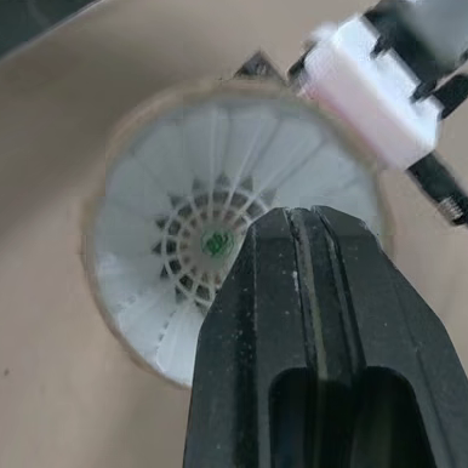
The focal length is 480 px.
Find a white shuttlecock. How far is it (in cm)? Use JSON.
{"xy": [200, 201], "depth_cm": 12.8}
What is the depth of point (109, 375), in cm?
18.6
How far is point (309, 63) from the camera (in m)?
0.120
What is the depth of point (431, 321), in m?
0.065
